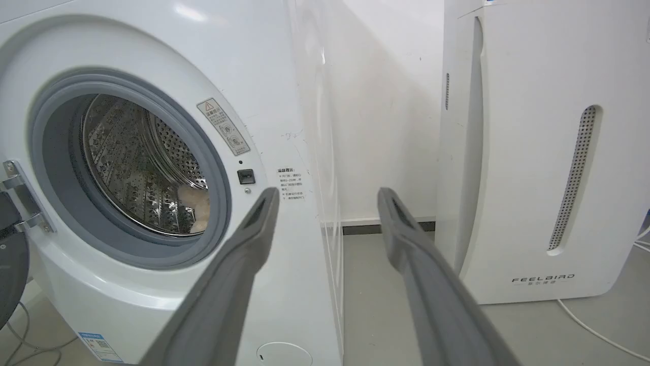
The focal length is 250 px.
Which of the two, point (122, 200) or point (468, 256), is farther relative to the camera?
point (122, 200)

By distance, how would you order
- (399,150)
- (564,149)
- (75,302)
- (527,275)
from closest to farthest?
(564,149) → (75,302) → (527,275) → (399,150)

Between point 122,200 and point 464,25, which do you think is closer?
point 464,25

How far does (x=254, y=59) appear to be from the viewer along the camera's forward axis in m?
0.278

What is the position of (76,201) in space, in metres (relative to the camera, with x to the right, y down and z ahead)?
(-0.456, 0.033, 0.442)

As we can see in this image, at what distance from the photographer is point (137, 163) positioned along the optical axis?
72.9 cm

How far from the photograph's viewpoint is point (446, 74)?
55.9 centimetres

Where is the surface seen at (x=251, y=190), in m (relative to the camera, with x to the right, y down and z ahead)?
(-0.107, 0.012, 0.370)

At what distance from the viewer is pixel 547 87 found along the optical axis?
15.75 inches

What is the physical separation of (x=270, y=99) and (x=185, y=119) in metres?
0.129

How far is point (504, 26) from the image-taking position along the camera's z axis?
1.229ft

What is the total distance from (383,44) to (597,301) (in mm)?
886

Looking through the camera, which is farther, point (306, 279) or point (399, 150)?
point (399, 150)

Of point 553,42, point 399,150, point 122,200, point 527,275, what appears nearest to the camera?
point 553,42

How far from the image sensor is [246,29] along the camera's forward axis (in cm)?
26.7

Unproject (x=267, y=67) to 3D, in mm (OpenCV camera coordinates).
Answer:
(-64, -130, 281)

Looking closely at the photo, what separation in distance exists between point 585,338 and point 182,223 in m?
1.027

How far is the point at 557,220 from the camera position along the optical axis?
509 millimetres

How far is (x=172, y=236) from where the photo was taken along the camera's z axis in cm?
53.0

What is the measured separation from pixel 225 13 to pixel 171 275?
442 millimetres

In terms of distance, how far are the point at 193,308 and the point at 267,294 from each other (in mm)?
406

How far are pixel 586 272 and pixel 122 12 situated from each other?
982 mm

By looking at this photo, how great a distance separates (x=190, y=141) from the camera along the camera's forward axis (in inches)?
13.39
